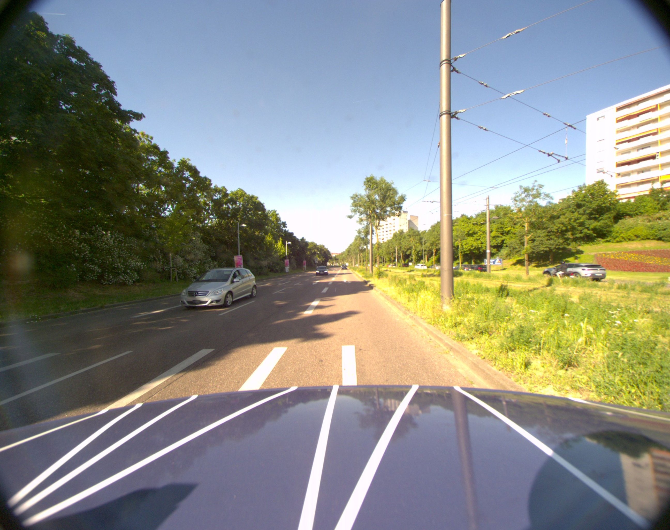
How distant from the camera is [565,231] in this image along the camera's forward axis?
33.7 m

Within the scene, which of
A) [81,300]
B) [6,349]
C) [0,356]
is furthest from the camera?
[81,300]

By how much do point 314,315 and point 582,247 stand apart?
48462 millimetres

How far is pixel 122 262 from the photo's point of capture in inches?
632

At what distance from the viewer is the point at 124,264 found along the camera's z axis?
15362mm

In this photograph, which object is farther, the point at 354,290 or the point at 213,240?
the point at 213,240

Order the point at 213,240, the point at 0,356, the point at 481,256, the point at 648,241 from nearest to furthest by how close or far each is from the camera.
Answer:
the point at 0,356 < the point at 213,240 < the point at 648,241 < the point at 481,256

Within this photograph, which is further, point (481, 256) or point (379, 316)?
point (481, 256)

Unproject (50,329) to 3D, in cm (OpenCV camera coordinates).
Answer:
(-892, 191, 733)

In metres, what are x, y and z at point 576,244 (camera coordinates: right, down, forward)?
(38.55, -3.62, 37.82)

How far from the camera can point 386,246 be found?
69.3m

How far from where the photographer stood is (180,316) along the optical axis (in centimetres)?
857

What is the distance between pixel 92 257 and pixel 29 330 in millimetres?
8408

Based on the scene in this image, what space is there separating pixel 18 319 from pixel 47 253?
236 inches

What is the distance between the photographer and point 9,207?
8.75 m

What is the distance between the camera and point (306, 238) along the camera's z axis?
7556 centimetres

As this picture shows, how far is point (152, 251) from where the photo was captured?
19491 mm

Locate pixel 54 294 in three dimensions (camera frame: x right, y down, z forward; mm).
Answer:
(-13448, 1297, 11219)

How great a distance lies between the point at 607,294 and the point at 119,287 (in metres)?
26.7

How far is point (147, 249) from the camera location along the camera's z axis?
1914 centimetres

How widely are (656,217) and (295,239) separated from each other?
201ft

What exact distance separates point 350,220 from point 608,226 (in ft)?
132

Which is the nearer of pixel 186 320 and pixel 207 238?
pixel 186 320
